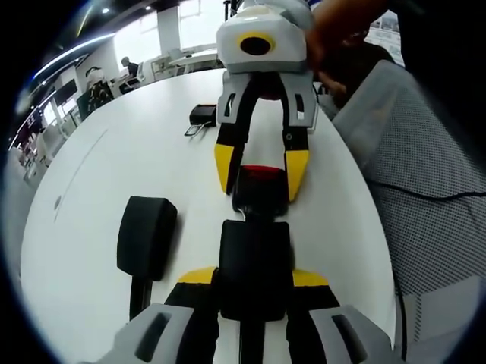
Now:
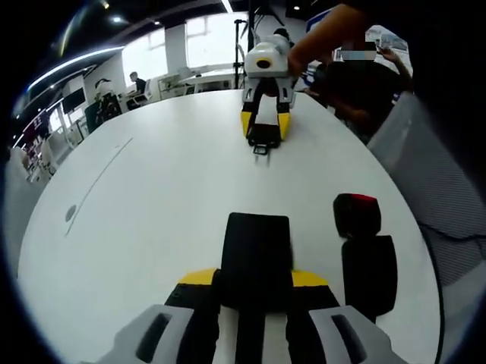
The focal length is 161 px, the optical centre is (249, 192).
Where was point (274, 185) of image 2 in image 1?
[194, 163]
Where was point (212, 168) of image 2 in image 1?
[150, 151]
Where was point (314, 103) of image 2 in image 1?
hidden
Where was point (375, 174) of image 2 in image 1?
[331, 150]
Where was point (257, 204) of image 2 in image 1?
[172, 181]
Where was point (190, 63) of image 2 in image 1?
[183, 43]
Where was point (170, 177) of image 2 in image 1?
[121, 162]
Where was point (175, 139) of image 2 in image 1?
[136, 125]
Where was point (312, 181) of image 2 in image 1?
hidden
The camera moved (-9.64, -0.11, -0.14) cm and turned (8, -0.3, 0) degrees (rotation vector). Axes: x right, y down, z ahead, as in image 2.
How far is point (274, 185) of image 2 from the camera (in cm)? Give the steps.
Match in image 1: (194, 163)
Lens distortion: small
Corrected for the turn = (194, 163) rotated by (-8, 0.3, 0) degrees = (196, 186)
Shift in x = 196 − 274 = -78 px
Pixels from centre = 196 − 249 = -53 px
Depth = (focal length × move right − pixels from centre × move ahead) ÷ shift = (161 × (-9.64) − (-53) × (-0.14)) ÷ (-78) = (-1552.04 − 7.42) ÷ (-78) = -1559.46 ÷ (-78) = 20.0 cm
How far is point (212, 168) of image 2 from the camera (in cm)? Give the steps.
Match in image 1: (150, 151)
Lens distortion: too large to triangulate
Depth ≈ 21.2 cm
